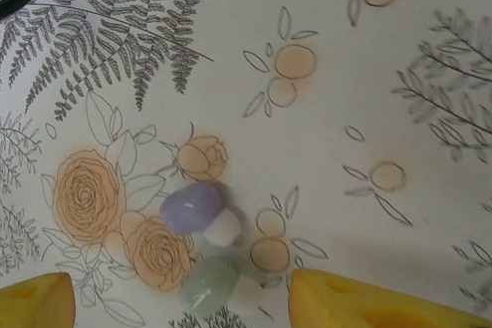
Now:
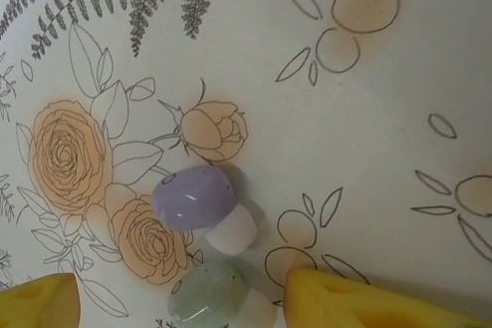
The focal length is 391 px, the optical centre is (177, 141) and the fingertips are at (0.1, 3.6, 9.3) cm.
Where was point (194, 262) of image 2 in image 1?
[196, 264]
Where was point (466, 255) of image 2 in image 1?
[385, 220]
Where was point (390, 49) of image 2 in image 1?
[315, 87]
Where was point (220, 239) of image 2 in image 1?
[213, 235]
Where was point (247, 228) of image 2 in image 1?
[233, 225]
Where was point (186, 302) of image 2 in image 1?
[190, 294]
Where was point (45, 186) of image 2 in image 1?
[68, 224]
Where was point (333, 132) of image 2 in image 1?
[286, 147]
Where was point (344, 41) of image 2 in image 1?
[285, 85]
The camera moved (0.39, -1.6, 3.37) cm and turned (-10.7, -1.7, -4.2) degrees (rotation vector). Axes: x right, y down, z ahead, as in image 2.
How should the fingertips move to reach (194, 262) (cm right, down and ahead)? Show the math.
In image 1: (196, 264)
Lens distortion: small
Without the rotation = (196, 264) rotated by (10.7, 1.7, 4.2) degrees = (201, 189)
Parallax in y = 189 - 262 = -73 px
Pixels from centre = 189 - 141 = 48 px
Depth = (focal length × move down - pixels from centre × move ahead) / parallax = (391 × (-1.6) - 48 × 3.37) / (-73) = (-625.6 - 161.76) / (-73) = -787.36 / (-73) = 10.8 cm
Right of the camera = (x - centre x) × depth / focal length = (194 - 177) × 10.8 / 391 = 0.5 cm
Down from the camera = (y - centre y) × depth / focal length = (262 - 141) × 10.8 / 391 = 3.3 cm
From the fingertips = (right, down, depth) - fingertips = (0.5, 3.3, 10.8) - (0.1, 3.6, 9.3) = (0.4, -0.3, 1.5) cm
Between the fingers? maybe
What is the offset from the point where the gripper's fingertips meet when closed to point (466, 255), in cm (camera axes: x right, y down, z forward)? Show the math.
In image 1: (385, 220)
Lens distortion: small
Without the rotation = (385, 220) rotated by (10.7, 1.7, 4.2) degrees = (391, 162)
Parallax in y = 162 - 255 = -93 px
Pixels from centre = 162 - 141 = 21 px
Depth = (focal length × move down - pixels from centre × move ahead) / parallax = (391 × (-1.6) - 21 × 3.37) / (-93) = (-625.6 - 70.77) / (-93) = -696.37 / (-93) = 7.5 cm
Right of the camera = (x - centre x) × depth / focal length = (466 - 177) × 7.5 / 391 = 5.5 cm
Down from the camera = (y - centre y) × depth / focal length = (255 - 141) × 7.5 / 391 = 2.2 cm
From the fingertips = (right, down, depth) - fingertips = (5.5, 2.2, 7.5) - (0.1, 3.6, 9.3) = (5.4, -1.4, -1.8) cm
Between the fingers? no
